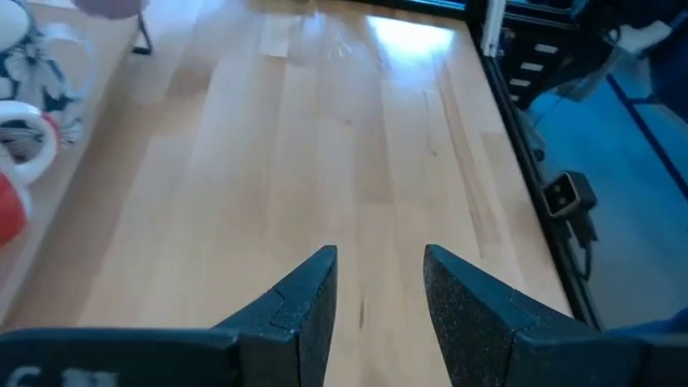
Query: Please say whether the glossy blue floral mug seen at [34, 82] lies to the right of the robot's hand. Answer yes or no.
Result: no
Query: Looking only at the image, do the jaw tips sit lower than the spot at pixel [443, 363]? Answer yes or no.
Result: No.
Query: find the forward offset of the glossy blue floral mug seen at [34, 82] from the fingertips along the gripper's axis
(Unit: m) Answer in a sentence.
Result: Only counting the approach direction, the glossy blue floral mug seen at [34, 82] is forward of the fingertip plane by 0.175 m.
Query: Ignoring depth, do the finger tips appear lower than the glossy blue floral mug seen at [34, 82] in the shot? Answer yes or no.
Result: Yes.
